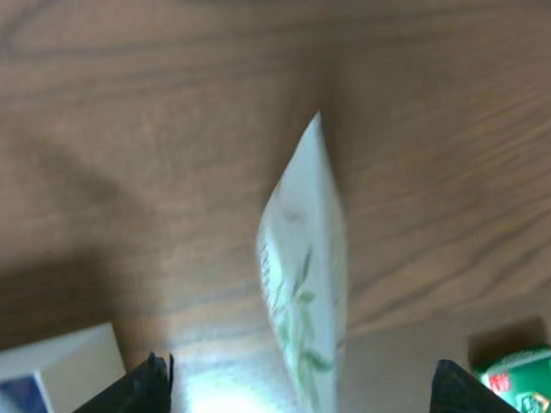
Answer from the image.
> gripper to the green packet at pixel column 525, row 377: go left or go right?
Right
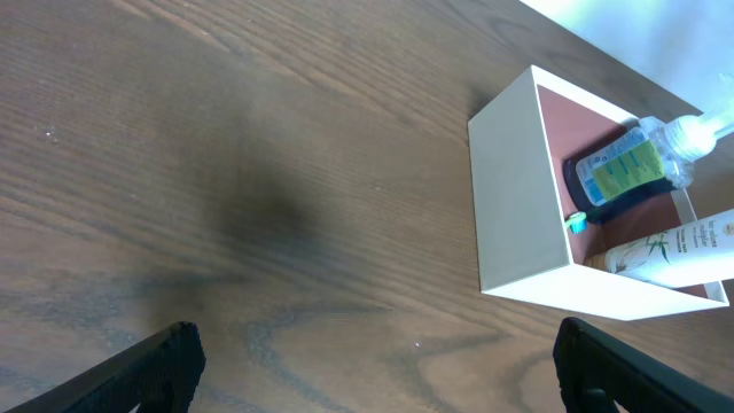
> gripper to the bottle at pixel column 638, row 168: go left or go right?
Right
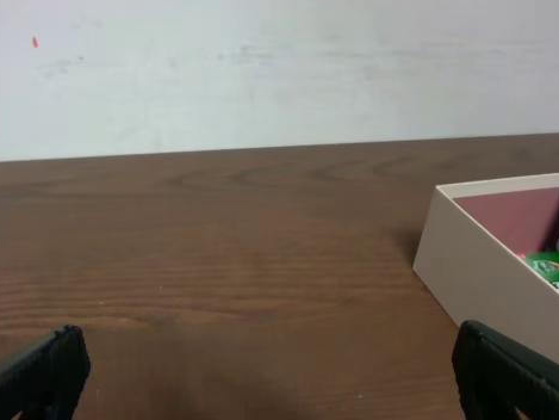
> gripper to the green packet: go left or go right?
Right
